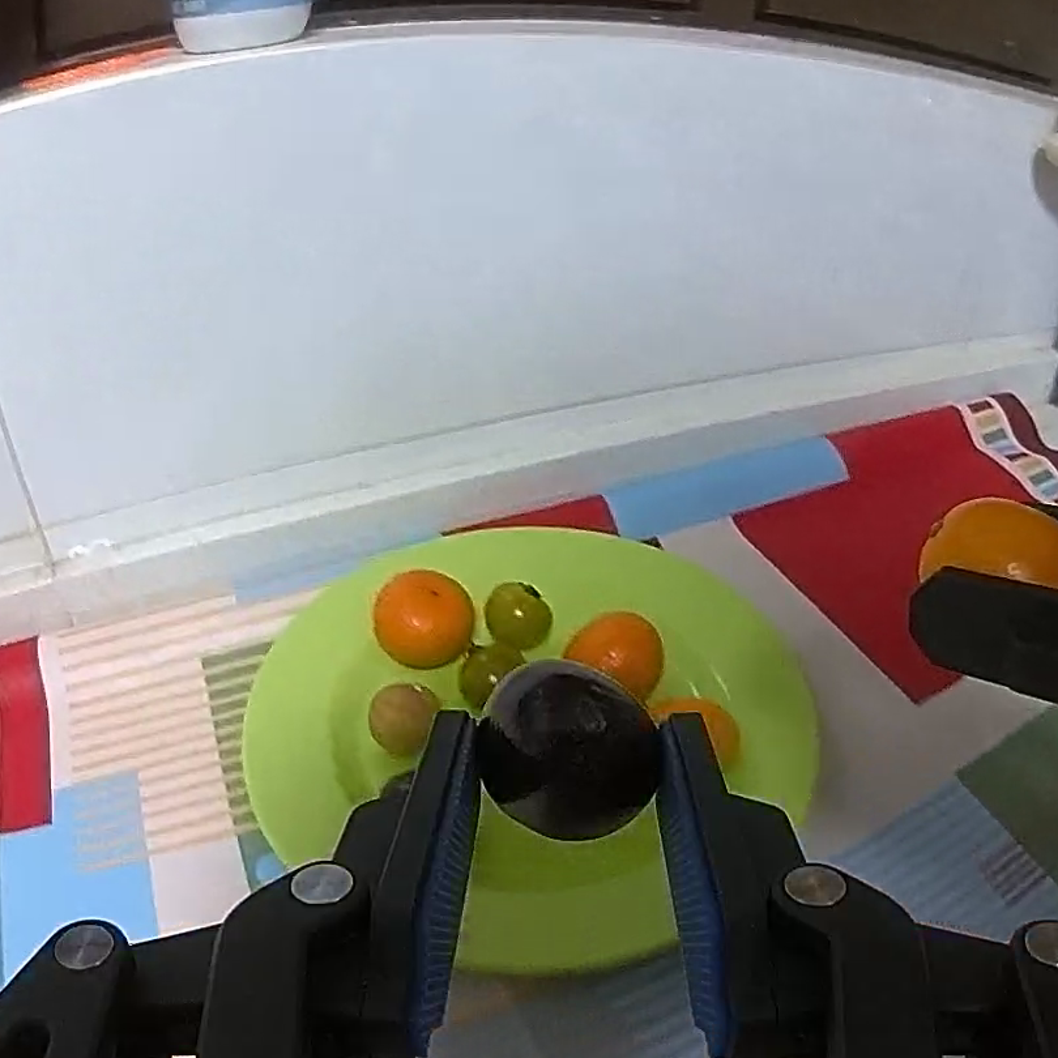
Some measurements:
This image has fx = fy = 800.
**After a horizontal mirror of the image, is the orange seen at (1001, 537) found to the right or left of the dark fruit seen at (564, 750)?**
left

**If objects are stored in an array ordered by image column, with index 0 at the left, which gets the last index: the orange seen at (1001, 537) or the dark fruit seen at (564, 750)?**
the orange

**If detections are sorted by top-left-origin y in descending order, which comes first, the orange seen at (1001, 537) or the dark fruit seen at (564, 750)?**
the dark fruit

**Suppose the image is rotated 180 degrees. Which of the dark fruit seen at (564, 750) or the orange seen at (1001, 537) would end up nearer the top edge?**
the dark fruit

